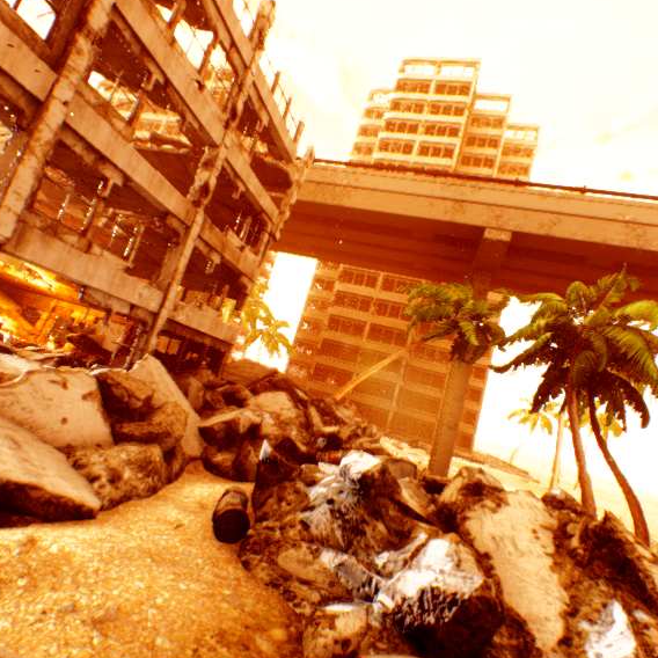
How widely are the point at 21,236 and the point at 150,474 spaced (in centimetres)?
552

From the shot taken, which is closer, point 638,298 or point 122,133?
point 122,133

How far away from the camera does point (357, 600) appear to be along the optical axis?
4661 mm

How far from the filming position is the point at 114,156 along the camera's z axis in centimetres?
920

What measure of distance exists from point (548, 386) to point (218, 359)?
53.1 ft

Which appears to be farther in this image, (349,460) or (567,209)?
(567,209)

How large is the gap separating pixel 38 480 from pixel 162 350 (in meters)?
29.5

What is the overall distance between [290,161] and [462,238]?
15810 millimetres

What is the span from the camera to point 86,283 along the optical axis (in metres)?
9.21

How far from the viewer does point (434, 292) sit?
18.7m

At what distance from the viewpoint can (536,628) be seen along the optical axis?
459 centimetres

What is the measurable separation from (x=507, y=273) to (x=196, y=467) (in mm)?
28904

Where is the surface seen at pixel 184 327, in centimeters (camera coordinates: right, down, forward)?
(-514, -5, 1331)

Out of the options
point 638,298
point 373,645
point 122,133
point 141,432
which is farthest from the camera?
point 638,298

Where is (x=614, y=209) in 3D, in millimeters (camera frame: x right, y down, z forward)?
(17495, -7315, 22581)

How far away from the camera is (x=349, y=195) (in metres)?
27.2

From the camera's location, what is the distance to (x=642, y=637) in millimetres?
4254

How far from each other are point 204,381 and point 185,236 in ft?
16.5

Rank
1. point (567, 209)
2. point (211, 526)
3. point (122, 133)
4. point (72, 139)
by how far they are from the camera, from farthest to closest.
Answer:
1. point (567, 209)
2. point (122, 133)
3. point (72, 139)
4. point (211, 526)

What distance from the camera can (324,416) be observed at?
1377 cm

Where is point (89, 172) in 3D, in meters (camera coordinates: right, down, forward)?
(-6.63, -4.34, 10.45)

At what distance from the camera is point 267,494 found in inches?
269

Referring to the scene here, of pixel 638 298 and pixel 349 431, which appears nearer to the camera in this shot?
pixel 349 431
